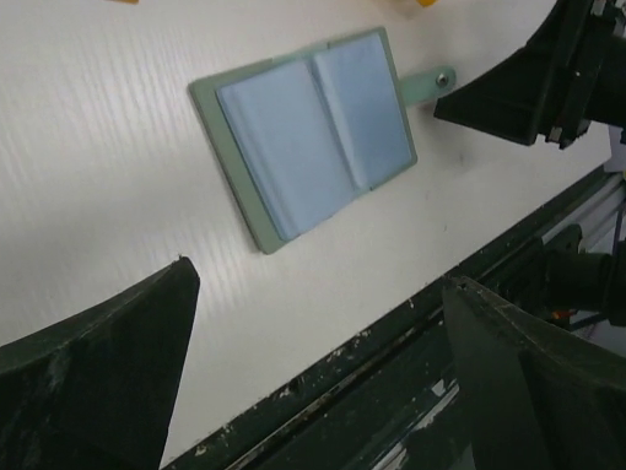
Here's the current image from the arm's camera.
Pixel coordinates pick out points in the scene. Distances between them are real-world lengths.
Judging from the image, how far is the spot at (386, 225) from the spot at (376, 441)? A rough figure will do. 159 mm
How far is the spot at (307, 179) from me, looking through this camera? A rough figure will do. 294 mm
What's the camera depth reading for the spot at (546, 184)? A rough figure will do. 536 mm
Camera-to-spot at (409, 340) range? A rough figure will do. 380 mm
